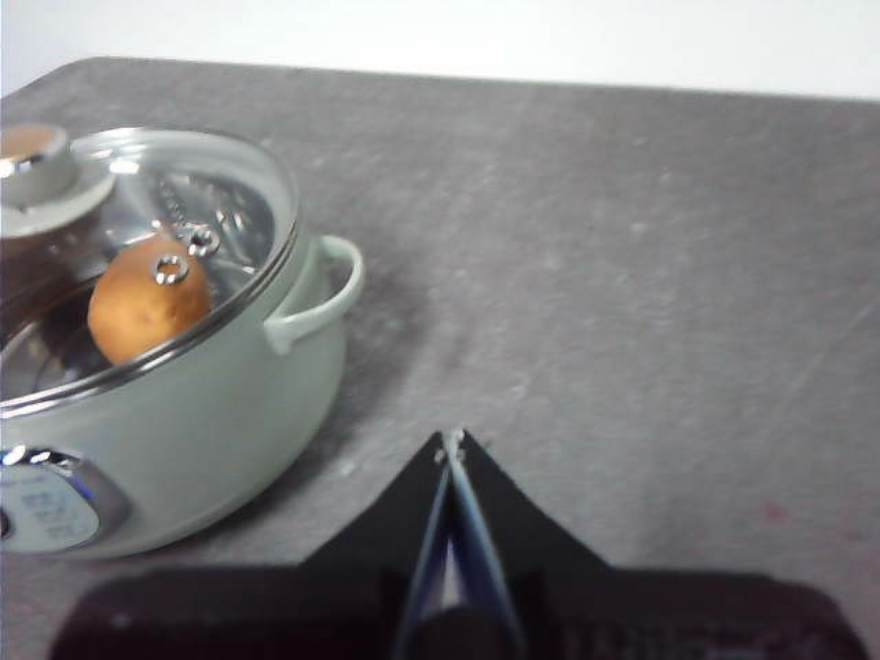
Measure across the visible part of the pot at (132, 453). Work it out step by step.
Actual span ≈ 24.6 cm
Edges: (181, 132), (181, 536)
Apparent span = 536 - 132 = 404 px
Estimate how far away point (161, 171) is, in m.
0.40
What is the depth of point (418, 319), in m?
0.46
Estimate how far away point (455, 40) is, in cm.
74.5
